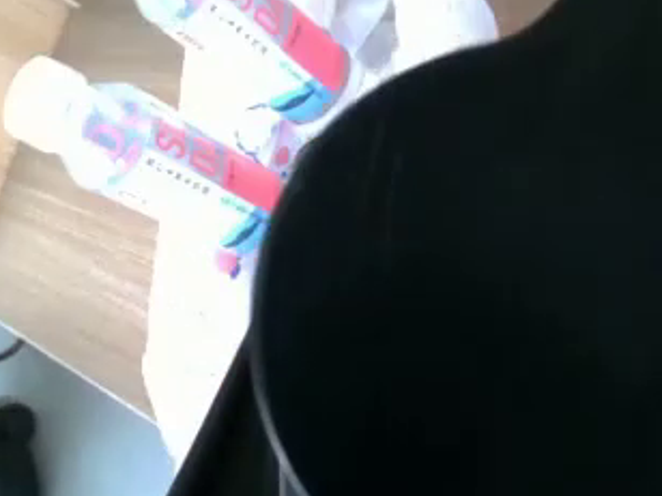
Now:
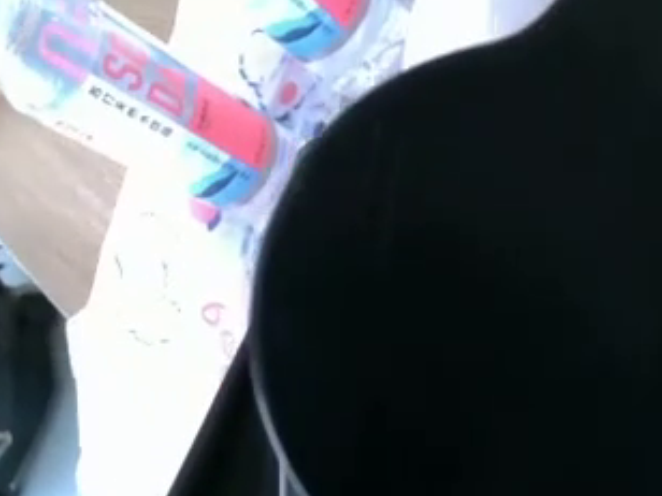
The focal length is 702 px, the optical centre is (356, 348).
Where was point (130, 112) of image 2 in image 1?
[177, 176]
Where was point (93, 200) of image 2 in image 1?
[106, 278]
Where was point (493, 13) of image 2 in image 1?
hidden
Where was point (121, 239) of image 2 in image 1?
[166, 291]
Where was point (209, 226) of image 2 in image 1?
[232, 275]
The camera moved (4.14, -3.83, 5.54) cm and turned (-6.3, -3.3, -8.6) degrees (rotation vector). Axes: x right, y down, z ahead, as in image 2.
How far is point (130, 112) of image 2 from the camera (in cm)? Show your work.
Same point in image 1: (177, 176)
Lens distortion: small
Corrected for the turn = (177, 176) rotated by (6.3, 3.3, 8.6) degrees = (248, 72)
Shift in x = 248 - 130 = 118 px
Pixels from centre = 248 - 356 = -108 px
Depth = (focal length × move right - pixels from centre × move ahead) / shift = (702 × 4.14 - (-108) × 5.54) / 118 = (2906.28 - (-598.32)) / 118 = 3504.6 / 118 = 29.7 cm
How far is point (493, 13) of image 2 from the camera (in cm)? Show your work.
Same point in image 1: hidden, so can't triangulate
Depth by eye ≈ 28.5 cm
